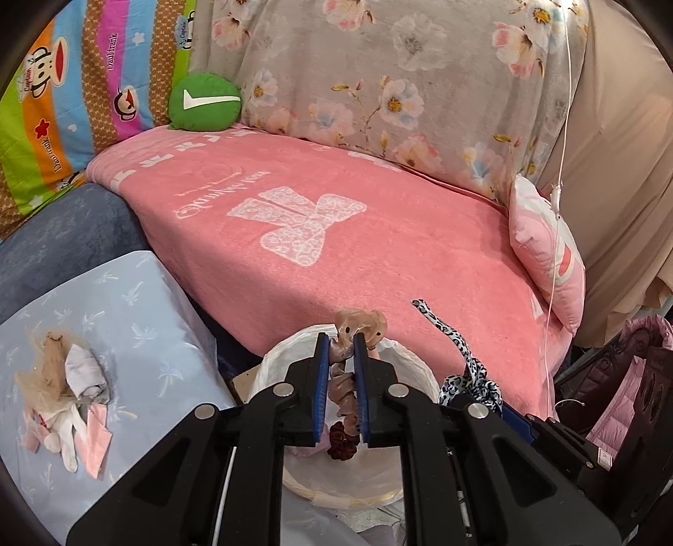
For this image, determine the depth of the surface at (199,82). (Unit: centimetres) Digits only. 77.2
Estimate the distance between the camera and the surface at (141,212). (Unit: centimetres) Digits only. 48.5
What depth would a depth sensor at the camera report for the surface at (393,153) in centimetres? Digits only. 84.5
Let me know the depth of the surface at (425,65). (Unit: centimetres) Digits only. 57.7
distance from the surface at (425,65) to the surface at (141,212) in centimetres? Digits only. 91.0
